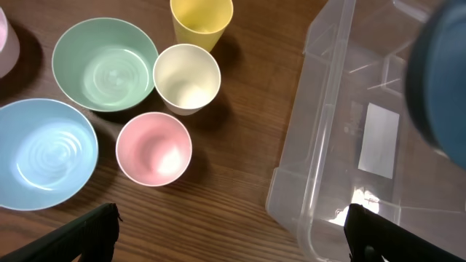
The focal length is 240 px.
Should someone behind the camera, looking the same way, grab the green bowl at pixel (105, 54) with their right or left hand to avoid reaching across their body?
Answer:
Left.
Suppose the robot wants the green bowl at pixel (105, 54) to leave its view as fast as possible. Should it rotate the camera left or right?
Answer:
Right.
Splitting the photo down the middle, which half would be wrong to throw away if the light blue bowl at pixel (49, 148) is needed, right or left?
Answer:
Left.
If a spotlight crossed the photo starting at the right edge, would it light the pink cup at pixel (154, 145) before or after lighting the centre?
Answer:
After.
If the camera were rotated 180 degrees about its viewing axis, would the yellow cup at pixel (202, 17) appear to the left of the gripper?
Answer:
No.
